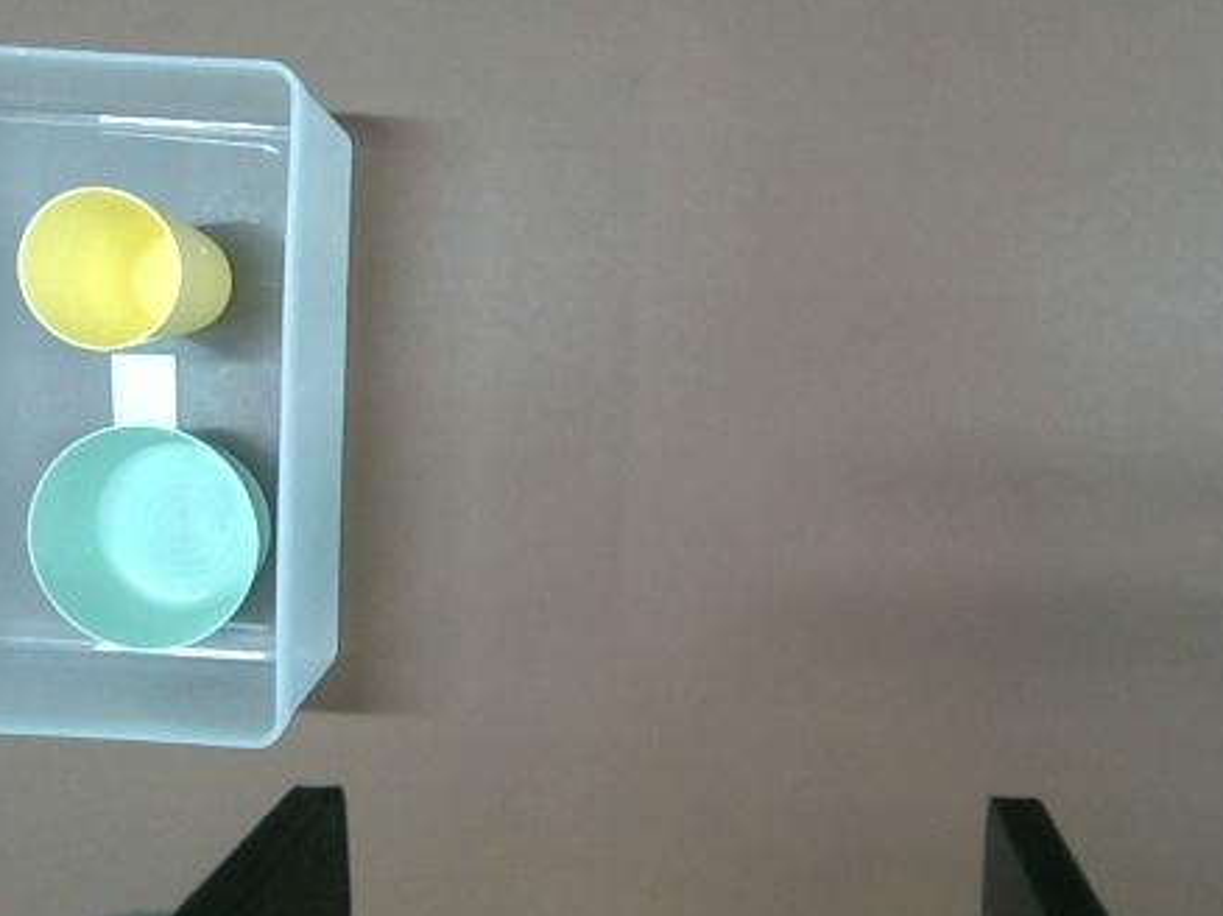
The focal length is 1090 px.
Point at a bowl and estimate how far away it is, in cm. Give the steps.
Pixel: (143, 534)
Endpoints: (94, 637), (194, 437)
Size in the image = sqrt((194 - 94)^2 + (637 - 437)^2) = 224 px
True size ≈ 11.8 cm
Depth = focal length * true size / size in the image = 1090 * 11.8 / 224 = 57.4 cm
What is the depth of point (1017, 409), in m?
0.608
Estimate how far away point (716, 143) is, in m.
0.593
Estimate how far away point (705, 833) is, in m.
0.625
